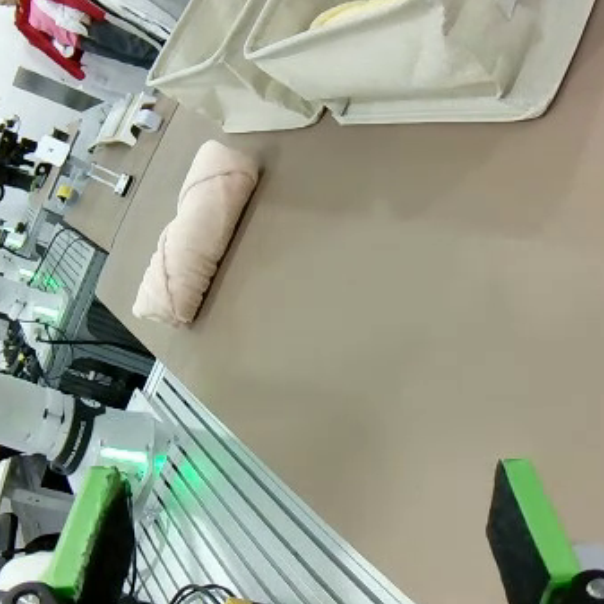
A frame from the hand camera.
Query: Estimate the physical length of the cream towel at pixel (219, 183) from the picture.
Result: 20.9 cm.
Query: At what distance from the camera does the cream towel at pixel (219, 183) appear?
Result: 68.9 cm.
